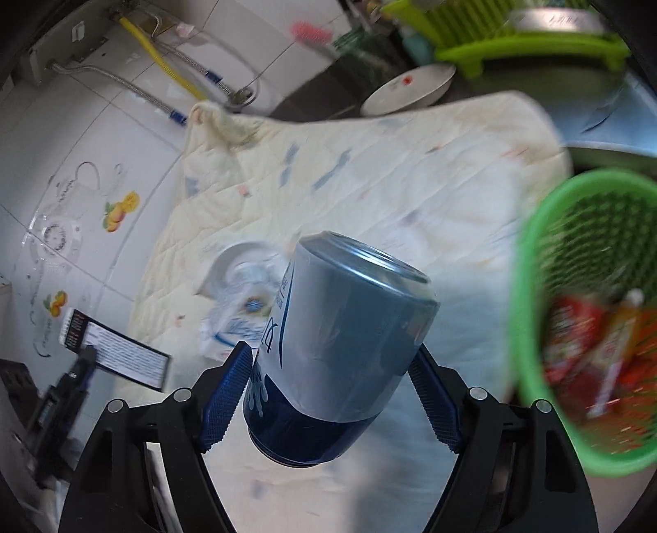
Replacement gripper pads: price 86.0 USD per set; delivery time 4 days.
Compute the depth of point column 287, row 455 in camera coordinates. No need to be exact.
10 cm
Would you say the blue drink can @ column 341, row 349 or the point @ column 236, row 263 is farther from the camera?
the point @ column 236, row 263
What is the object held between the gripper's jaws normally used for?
It is normally used to hold a beverage for drinking.
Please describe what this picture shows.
A black gripper with blue pads holds a silver and dark blue can above a cream quilted cloth, with a green basket to the right and a tiled surface to the left.
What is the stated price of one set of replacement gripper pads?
The stated price is 86.0 USD per set.
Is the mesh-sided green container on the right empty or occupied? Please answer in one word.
Occupied
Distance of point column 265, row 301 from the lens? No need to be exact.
25 cm
